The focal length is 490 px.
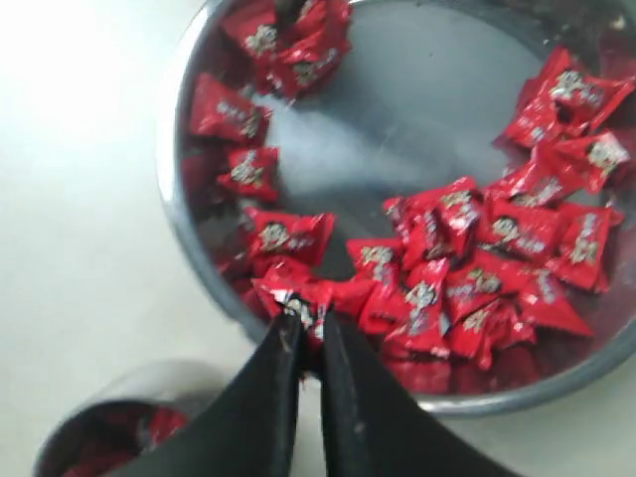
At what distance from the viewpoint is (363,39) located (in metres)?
0.255

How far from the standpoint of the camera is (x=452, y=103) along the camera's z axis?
0.815 ft

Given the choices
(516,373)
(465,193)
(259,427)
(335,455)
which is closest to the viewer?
(259,427)

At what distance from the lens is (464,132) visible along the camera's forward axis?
0.806ft

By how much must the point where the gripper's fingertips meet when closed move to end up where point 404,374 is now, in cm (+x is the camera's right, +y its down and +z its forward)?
(3.8, 3.5, 9.1)

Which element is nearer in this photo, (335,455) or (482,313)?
(335,455)

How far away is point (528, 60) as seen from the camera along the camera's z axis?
0.817 ft

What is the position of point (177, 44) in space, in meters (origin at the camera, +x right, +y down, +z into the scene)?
(-0.074, -0.092, 0.261)

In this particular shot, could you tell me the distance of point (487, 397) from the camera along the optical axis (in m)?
0.191

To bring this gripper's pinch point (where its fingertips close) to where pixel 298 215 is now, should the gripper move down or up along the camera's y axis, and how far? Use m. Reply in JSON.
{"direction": "up", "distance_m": 0.033}

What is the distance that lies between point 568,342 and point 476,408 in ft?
0.165

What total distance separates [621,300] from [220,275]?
16.6cm

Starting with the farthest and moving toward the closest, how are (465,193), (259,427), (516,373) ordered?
(465,193) → (516,373) → (259,427)

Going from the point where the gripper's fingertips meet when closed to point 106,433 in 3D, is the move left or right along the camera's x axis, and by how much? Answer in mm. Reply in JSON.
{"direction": "left", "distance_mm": 74}

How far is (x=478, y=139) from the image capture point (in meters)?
0.245

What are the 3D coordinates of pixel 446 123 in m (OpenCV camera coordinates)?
(0.065, -0.047, 0.247)

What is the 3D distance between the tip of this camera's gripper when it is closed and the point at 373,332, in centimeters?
10.3

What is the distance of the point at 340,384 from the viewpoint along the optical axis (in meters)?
0.087

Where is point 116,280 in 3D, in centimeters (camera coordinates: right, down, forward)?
(-9.9, 3.1, 24.5)

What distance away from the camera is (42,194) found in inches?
9.94

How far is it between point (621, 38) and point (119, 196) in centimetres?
24.8

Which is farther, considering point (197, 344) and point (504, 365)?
point (197, 344)

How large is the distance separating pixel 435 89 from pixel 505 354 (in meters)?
0.131

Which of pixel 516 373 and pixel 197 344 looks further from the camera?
pixel 197 344

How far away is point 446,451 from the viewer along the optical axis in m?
0.065

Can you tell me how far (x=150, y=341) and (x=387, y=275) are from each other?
12.0 cm

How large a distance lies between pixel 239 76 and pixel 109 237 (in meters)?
0.104
